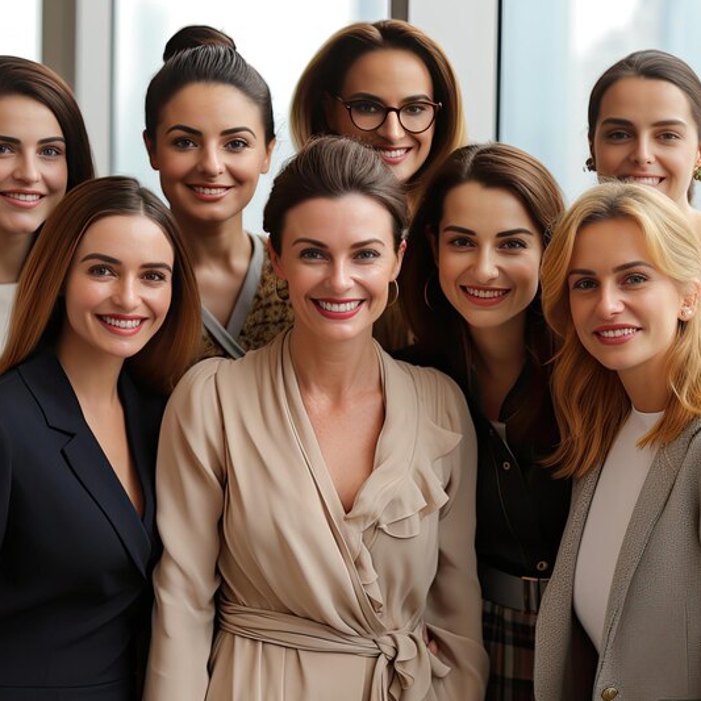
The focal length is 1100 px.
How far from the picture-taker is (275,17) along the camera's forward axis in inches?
148

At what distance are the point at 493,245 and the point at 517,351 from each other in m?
0.28

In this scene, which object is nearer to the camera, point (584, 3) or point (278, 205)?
point (278, 205)

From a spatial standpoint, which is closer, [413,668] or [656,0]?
[413,668]

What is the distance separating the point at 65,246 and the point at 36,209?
1.57 ft

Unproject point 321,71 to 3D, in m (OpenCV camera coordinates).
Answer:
(-0.08, -0.72, 2.83)

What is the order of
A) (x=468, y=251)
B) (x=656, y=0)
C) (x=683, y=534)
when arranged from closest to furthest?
(x=683, y=534), (x=468, y=251), (x=656, y=0)

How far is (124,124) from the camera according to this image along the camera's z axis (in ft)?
13.5

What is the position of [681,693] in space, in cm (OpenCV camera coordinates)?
(60, 62, 198)

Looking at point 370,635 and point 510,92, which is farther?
point 510,92

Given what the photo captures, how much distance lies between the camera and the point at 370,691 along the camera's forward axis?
2.08 meters

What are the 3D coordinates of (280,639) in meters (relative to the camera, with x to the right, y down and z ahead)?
(-0.13, 0.55, 2.08)

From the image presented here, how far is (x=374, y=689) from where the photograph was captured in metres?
2.07

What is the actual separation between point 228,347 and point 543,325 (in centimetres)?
74

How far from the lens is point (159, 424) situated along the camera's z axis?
229cm

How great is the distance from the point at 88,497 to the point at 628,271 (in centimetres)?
109

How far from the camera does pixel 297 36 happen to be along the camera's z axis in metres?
3.74

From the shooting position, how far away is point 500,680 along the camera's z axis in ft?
7.72

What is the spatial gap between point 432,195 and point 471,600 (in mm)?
878

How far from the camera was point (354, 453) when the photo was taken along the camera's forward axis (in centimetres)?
218

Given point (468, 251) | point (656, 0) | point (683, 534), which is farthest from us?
point (656, 0)

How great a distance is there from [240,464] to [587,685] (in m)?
0.84

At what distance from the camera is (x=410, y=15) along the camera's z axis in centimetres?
329
